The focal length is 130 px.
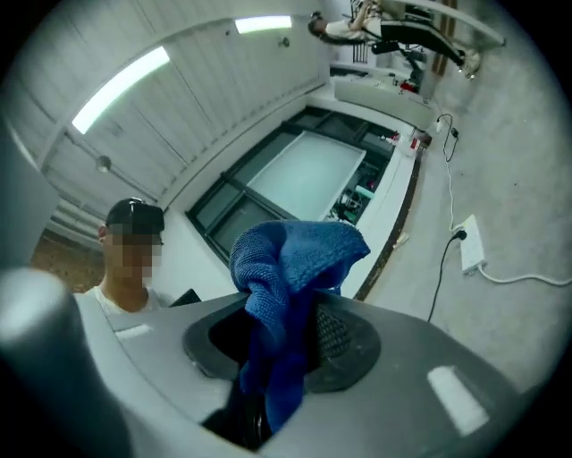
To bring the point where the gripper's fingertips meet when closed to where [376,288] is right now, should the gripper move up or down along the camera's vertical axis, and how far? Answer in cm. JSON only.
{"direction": "down", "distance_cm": 41.9}

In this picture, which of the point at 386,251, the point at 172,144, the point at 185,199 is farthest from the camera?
the point at 185,199

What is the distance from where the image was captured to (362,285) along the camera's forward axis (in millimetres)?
929

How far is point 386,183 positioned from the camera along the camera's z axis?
1.203m

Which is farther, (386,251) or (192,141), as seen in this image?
(192,141)

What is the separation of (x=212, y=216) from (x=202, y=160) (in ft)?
2.902

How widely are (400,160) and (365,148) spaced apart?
624 mm

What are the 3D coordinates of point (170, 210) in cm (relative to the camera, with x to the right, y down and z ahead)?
(-170.6, -22.3, 166.2)

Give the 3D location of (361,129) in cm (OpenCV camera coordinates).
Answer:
(136.1, -170.3, 190.0)

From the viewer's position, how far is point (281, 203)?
68.45 inches

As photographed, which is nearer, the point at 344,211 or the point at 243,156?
the point at 344,211

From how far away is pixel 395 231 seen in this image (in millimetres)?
1014

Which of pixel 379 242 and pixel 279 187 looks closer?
pixel 379 242

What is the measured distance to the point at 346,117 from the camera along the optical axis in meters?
2.102

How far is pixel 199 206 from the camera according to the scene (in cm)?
201.4

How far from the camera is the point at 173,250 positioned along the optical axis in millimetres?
1398

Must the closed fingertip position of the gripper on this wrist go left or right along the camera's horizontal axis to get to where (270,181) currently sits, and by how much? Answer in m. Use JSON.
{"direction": "left", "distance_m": 0.198}

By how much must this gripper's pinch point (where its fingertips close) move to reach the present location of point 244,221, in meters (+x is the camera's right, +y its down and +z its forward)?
(-0.533, -0.109, 1.671)

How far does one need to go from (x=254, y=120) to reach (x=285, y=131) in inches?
26.74

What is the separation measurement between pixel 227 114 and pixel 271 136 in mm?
883

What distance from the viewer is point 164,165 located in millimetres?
1457

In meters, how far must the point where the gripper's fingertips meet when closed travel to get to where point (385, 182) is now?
1.644

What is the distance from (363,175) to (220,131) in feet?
7.637

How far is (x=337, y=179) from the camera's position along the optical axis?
1.710 metres

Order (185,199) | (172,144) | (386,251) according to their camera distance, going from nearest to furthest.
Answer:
1. (386,251)
2. (172,144)
3. (185,199)

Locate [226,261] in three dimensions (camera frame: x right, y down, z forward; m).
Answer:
(-0.659, 0.411, 1.443)

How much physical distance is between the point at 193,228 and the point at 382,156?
2.877 m
